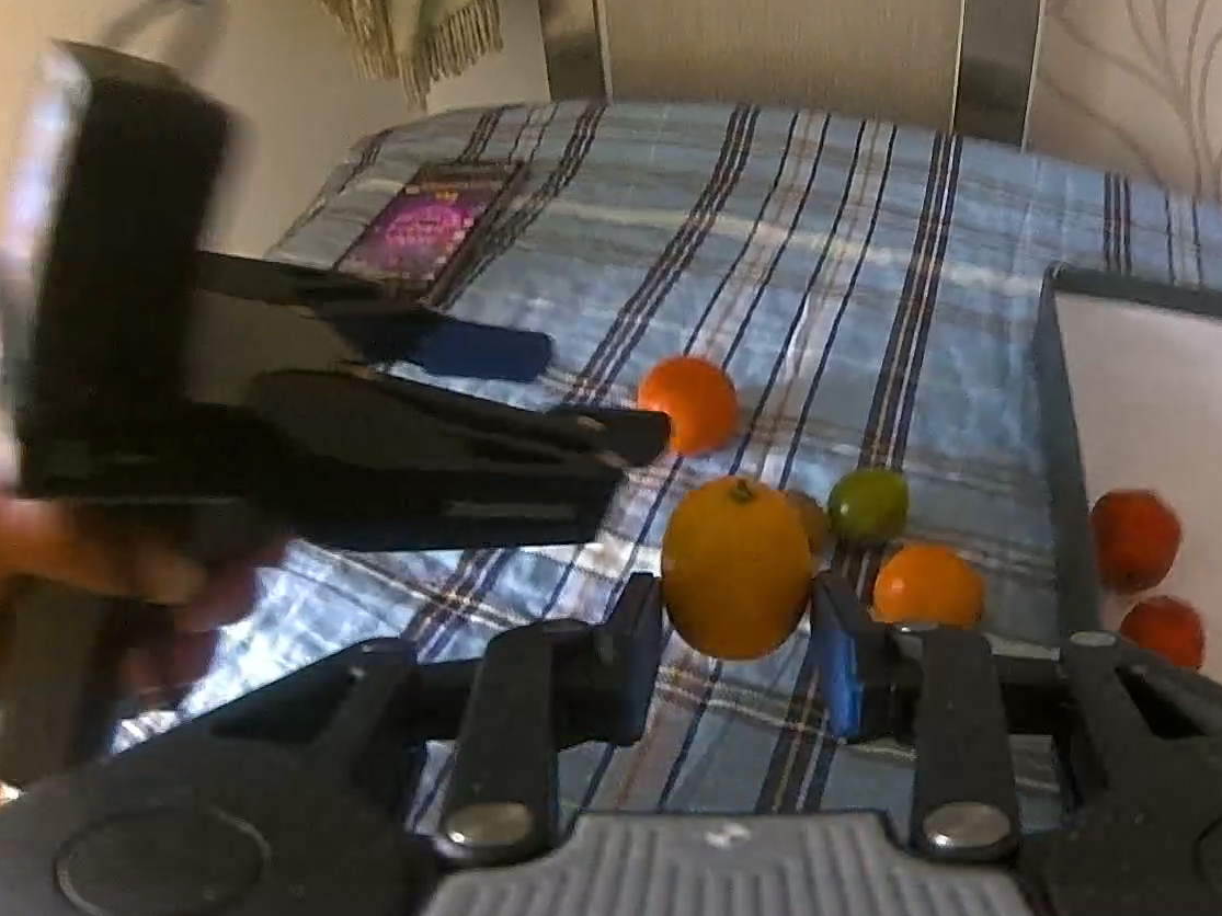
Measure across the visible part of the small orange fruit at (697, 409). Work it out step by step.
True size ≈ 3.8 cm
Edges: (661, 362), (723, 443)
Size in pixels = √((723 - 661)² + (443 - 362)²) = 102 px
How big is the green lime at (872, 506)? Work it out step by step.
True size ≈ 2.7 cm
Edges: (828, 506), (908, 506)
Size in pixels = 908 - 828 = 80 px
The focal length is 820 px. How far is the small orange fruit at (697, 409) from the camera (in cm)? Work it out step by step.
Depth = focal length × true size / size in pixels = 820 × 3.8 / 102 = 30.5 cm
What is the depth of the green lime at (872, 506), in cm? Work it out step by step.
Depth = focal length × true size / size in pixels = 820 × 2.7 / 80 = 27.7 cm
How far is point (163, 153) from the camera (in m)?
0.101
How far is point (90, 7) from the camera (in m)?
0.357
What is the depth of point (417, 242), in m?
0.426
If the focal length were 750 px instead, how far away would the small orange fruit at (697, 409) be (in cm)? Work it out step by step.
Depth = focal length × true size / size in pixels = 750 × 3.8 / 102 = 27.9 cm
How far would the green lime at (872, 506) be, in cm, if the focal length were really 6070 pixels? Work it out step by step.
Depth = focal length × true size / size in pixels = 6070 × 2.7 / 80 = 204.9 cm
